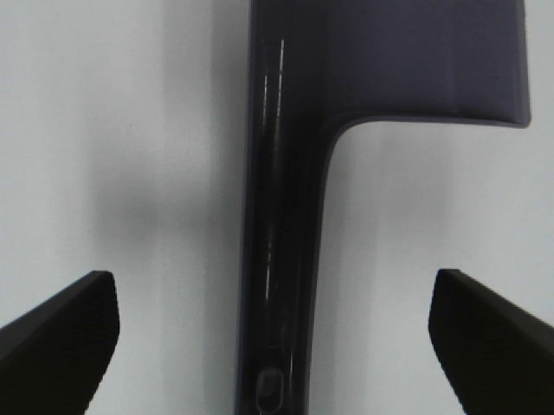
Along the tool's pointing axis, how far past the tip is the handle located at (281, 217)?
About 65 mm along the axis.
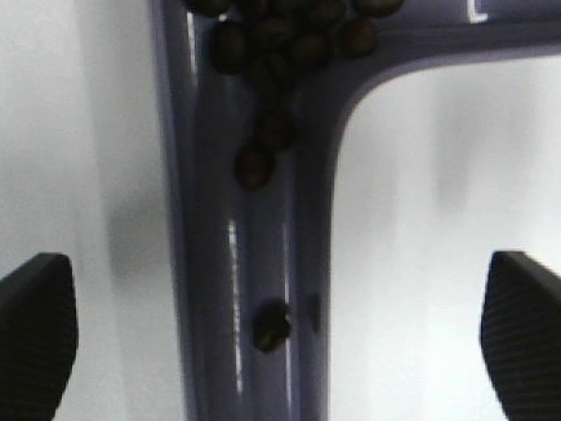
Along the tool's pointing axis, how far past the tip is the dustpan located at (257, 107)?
About 36 mm along the axis.
